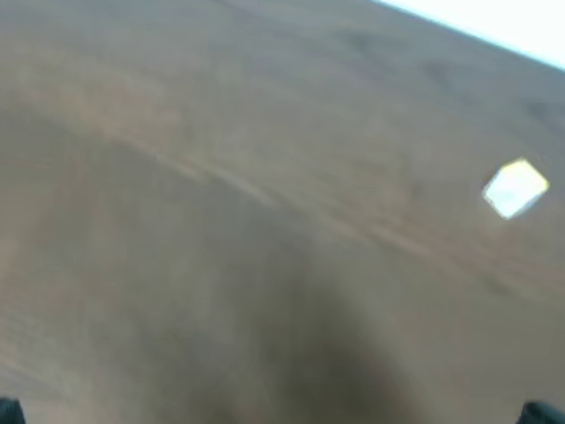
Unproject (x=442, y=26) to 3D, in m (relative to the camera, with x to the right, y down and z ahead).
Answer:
(0.178, -0.206, 0.609)

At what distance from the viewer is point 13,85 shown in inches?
16.15

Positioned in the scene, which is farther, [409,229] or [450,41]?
[450,41]

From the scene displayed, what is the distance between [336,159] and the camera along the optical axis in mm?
442

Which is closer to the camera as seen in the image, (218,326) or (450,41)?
(218,326)

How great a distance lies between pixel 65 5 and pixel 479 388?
1.535 feet

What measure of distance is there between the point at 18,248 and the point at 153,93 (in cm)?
17.5

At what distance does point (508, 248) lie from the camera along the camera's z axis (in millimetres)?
423

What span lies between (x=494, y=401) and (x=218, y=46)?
1.228ft

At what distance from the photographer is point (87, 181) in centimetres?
37.0

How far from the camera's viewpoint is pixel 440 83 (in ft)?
1.77

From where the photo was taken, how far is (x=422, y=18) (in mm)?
612

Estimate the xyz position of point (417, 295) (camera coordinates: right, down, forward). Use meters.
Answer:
(0.095, 0.060, 0.375)

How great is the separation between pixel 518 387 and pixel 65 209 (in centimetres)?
32.5

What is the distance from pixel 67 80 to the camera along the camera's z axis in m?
0.43

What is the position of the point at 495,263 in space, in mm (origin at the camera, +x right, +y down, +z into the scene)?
(164, 40, 411)

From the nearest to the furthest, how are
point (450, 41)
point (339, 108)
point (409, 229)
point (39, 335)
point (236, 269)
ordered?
point (39, 335) < point (236, 269) < point (409, 229) < point (339, 108) < point (450, 41)

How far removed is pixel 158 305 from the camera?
325mm

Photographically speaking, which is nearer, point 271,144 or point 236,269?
point 236,269

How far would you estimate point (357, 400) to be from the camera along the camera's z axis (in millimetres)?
318

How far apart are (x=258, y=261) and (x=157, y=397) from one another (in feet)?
0.37

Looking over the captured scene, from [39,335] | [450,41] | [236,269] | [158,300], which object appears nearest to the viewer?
[39,335]

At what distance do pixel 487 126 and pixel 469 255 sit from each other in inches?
6.43
